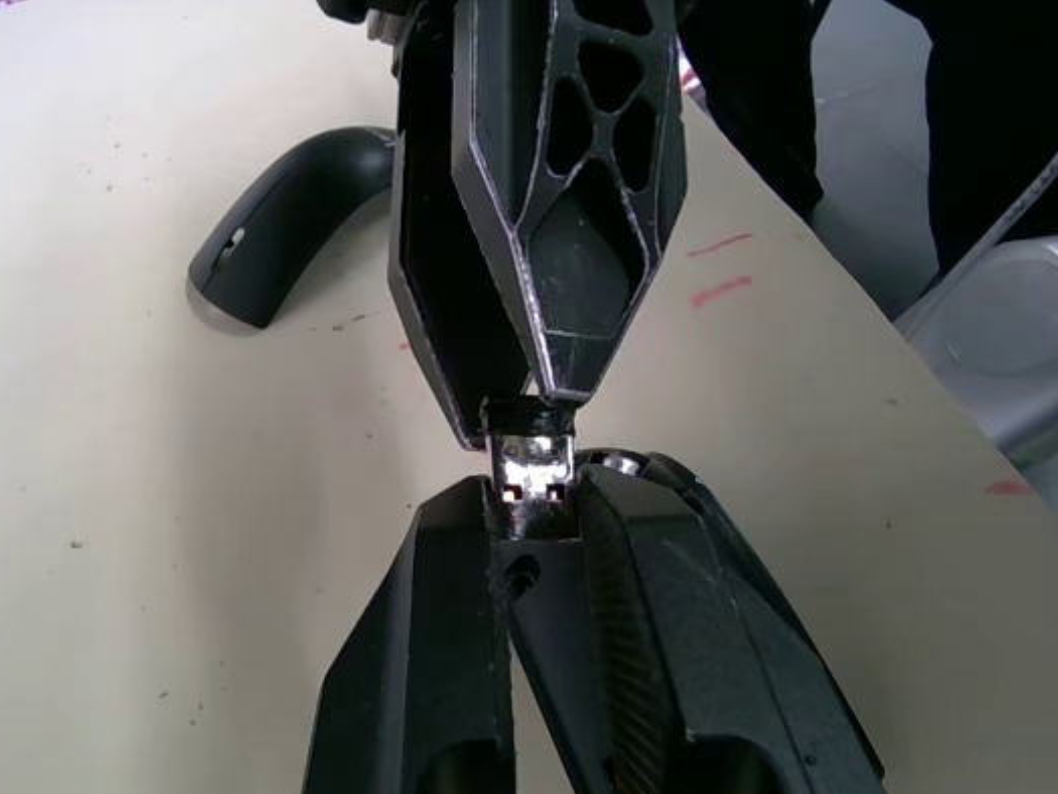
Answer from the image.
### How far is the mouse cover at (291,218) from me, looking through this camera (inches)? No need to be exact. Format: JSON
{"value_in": 12}

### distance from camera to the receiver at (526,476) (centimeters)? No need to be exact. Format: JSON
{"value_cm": 10}

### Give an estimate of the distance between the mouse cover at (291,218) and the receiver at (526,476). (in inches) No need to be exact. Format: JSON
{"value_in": 9}

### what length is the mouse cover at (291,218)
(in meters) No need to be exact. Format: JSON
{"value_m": 0.10}

